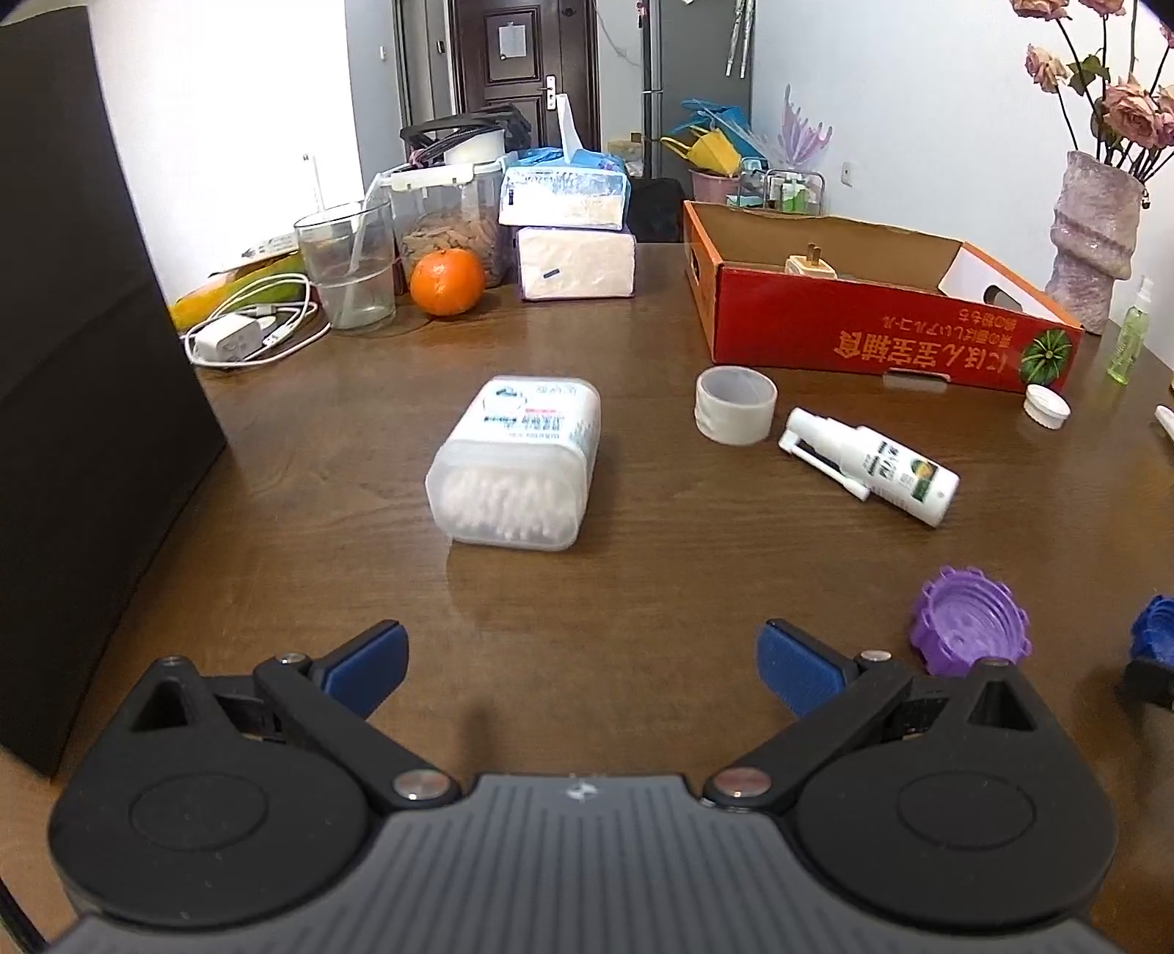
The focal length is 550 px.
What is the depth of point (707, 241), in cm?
35.2
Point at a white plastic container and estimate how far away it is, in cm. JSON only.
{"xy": [507, 478], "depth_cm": 21.7}
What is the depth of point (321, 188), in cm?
212.5
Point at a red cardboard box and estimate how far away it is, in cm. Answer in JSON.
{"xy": [907, 303], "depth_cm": 30.4}
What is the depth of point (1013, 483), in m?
0.257
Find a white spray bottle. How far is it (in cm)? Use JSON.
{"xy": [862, 459], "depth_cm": 24.4}
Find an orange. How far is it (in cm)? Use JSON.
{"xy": [446, 286], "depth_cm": 41.1}
